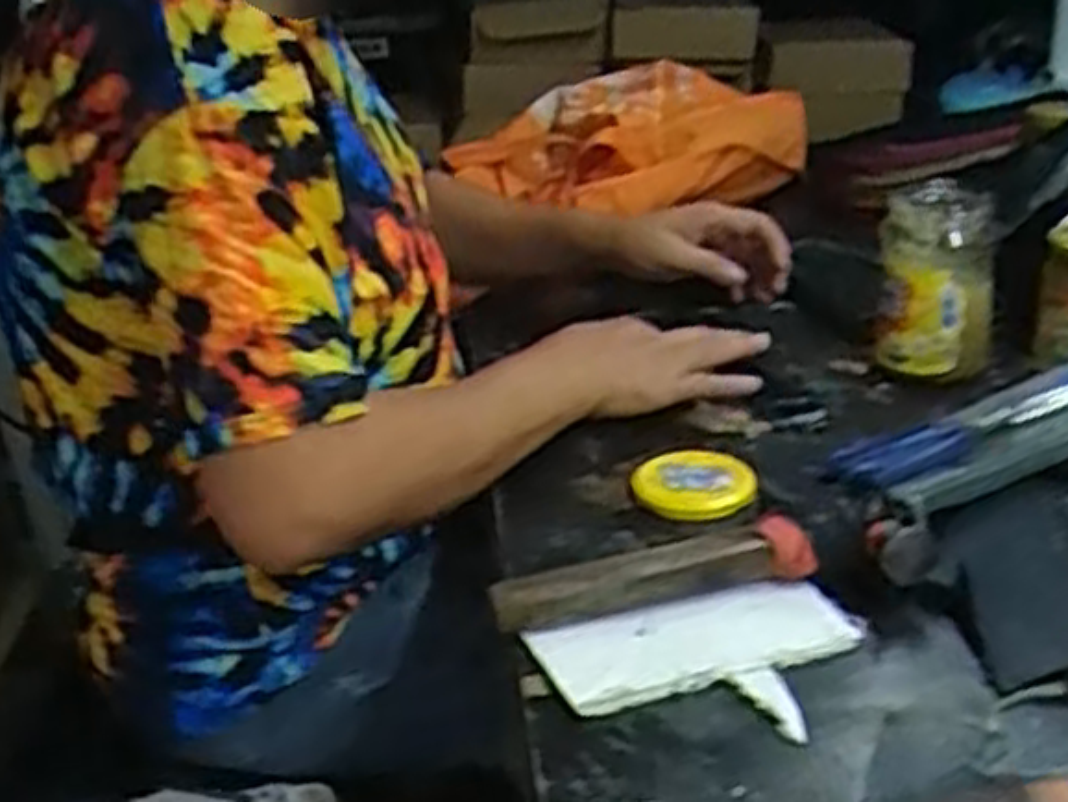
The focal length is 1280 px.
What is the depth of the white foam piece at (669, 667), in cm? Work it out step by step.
Endpoints: (523, 641), (864, 626)
Actual span ≈ 16.7 cm
Apparent span = sqrt((864 - 523)^2 + (641 - 626)^2) = 341 px
Depth = focal length * actual span / apparent span = 1280 * 16.7 / 341 = 62.7 cm
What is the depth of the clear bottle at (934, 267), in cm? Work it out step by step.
Endpoints: (940, 177), (931, 379)
Actual span ≈ 14.1 cm
Apparent span = sqrt((940 - 931)^2 + (379 - 177)^2) = 202 px
Depth = focal length * actual span / apparent span = 1280 * 14.1 / 202 = 89.3 cm
